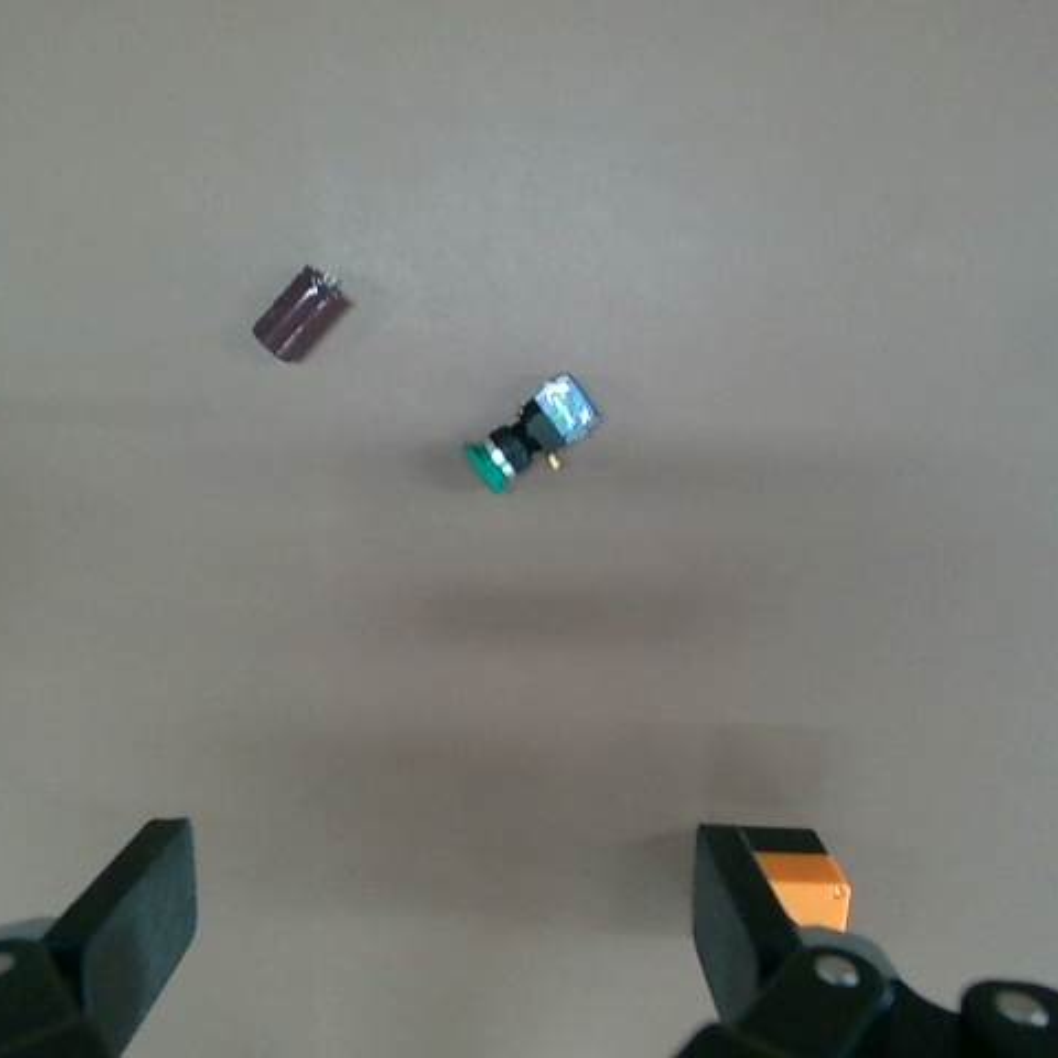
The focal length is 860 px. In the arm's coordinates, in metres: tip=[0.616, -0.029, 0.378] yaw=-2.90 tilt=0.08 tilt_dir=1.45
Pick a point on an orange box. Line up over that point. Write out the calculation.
Orange box: at (794, 873)
Spot straight below the gripper: (502, 512)
Error right in the picture ~ 0.184 m
Error up in the picture ~ -0.224 m
Picture right, in the arm's axes = (cos(yaw), sin(yaw)) = (cos(-2.90), sin(-2.90)) = (-0.971, -0.239)
Picture up, in the arm's axes = (-sin(yaw), cos(yaw)) = (0.239, -0.971)
Move = error right * picture right + error up * picture up = 0.184 * (-0.971, -0.239) + (-0.224) * (0.239, -0.971) = (-0.232, 0.174) m
New position = tip + move = (0.616, -0.029) + (-0.232, 0.174) = (0.384, 0.145) m
Distance to move = sqrt((-0.232)**2 + 0.174**2) = 0.290 m
Lined up before moving (within 0.02 m)? 0.290 >= 0.02, so no
